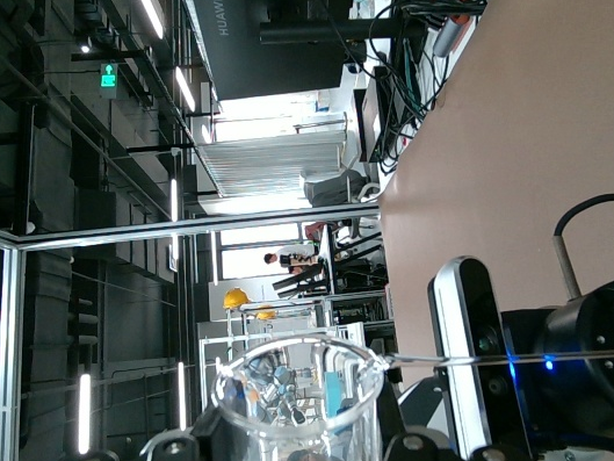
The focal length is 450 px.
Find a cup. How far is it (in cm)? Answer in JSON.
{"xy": [296, 397], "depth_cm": 16.4}
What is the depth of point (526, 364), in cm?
22.9
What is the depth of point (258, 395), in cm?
15.5
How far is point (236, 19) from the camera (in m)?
0.909
